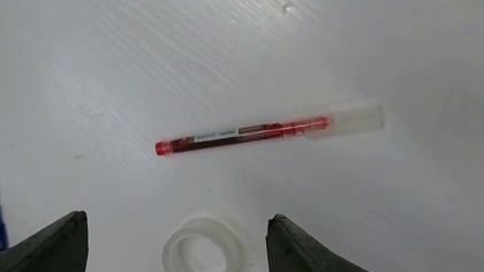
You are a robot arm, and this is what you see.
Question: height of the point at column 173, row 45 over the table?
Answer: It's 0 mm up.

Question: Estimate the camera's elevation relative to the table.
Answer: The camera is at 284 mm.

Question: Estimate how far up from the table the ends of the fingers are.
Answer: I'd estimate 152 mm.

